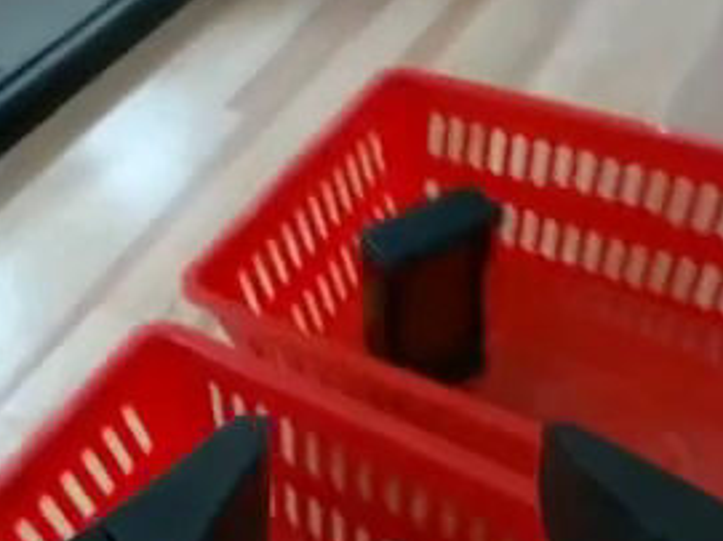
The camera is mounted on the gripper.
camera distance difference the surface at [110, 275] vs the surface at [478, 291]	0.08 m.
depth to the surface at [657, 137]	0.25 m.
the surface at [254, 11] range from camera	0.46 m.
